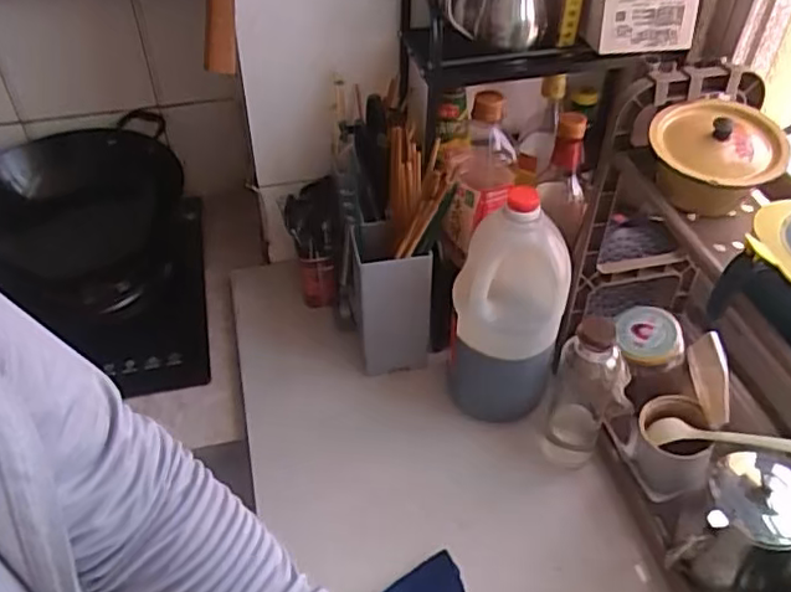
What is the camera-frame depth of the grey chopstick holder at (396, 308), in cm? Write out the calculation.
Edges: (383, 221), (383, 374)
True span across the line of sight: about 18.4 cm
Span in pixels = 374 - 221 = 153 px
Focal length: about 710 px
Distance = focal length * true span / span in pixels = 710 * 18.4 / 153 = 85.4 cm
